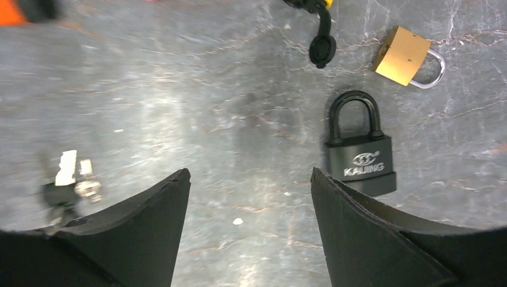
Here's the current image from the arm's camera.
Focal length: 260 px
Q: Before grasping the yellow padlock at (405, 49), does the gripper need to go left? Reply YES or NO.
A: NO
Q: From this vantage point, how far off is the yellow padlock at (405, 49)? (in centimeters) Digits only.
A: 19.7
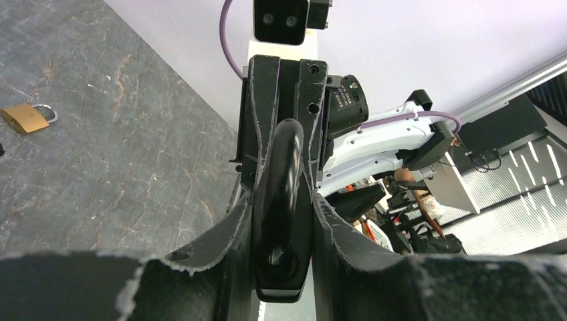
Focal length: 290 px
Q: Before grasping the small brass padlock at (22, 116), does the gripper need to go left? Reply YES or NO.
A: YES
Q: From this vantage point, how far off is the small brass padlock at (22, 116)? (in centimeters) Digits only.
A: 35.4
